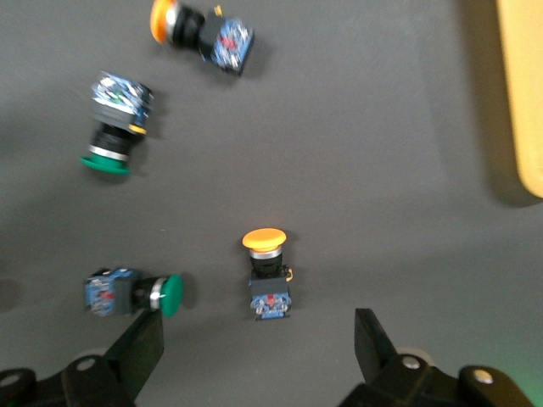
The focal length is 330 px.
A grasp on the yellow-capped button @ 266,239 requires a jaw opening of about 0.039 m.
